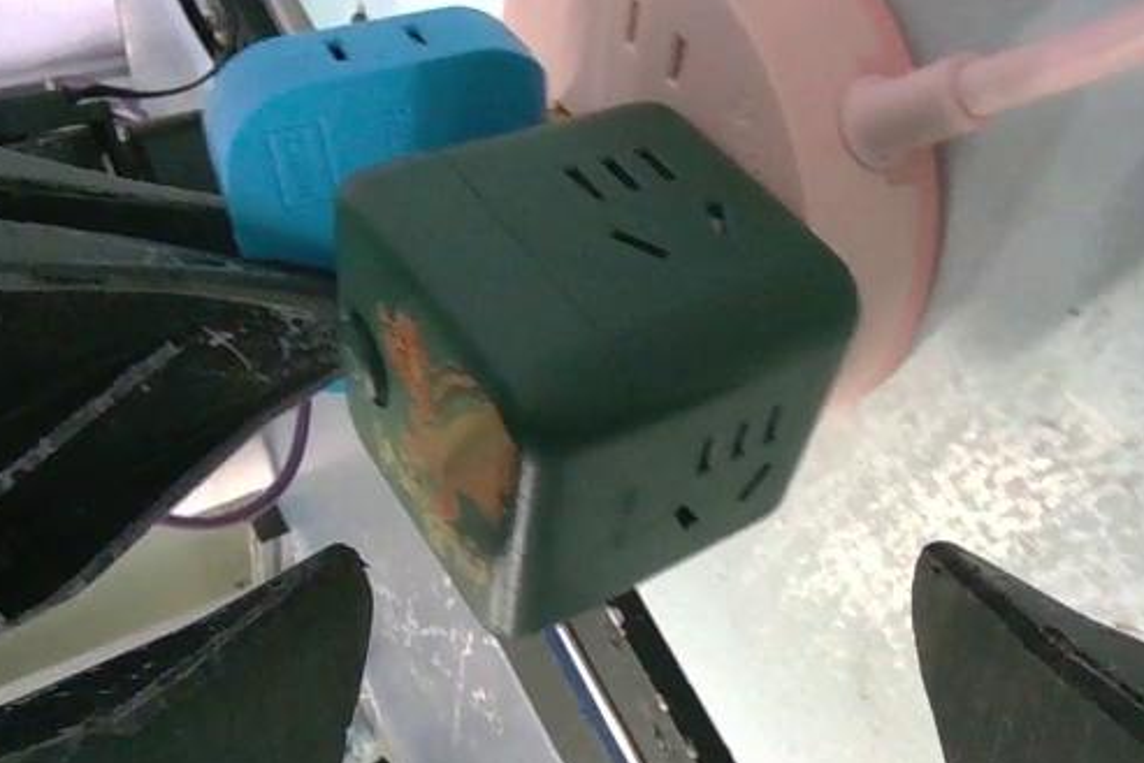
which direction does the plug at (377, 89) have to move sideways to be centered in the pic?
Right

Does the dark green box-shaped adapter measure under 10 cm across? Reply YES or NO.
YES

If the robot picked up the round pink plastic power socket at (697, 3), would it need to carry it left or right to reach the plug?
Left

